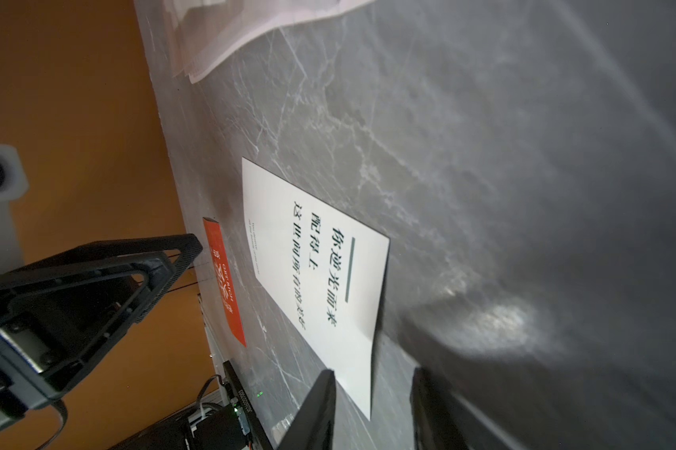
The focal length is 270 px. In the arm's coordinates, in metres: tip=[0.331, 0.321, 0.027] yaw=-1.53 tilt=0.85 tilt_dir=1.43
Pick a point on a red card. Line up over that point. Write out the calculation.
Red card: at (212, 226)
Where the gripper would land: (399, 364)
Error right in the picture ≈ -0.286 m
Error up in the picture ≈ -0.015 m (as if seen from straight overhead; perspective puts the point's pixel above the landing spot)
Picture right, in the arm's axes = (cos(yaw), sin(yaw)) = (cos(-1.53), sin(-1.53)) = (0.041, -0.999)
Picture up, in the arm's axes = (-sin(yaw), cos(yaw)) = (0.999, 0.041)
Move = error right · picture right + error up · picture up = -0.286 · (0.041, -0.999) + (-0.015) · (0.999, 0.041) = (-0.027, 0.285) m
Goal = tip + move = (0.331, 0.321) + (-0.027, 0.285) = (0.304, 0.606) m
Length of the move = √((-0.027)² + 0.285²) = 0.286 m
Lined up already (within 0.02 m)? 0.286 ≥ 0.02, so no
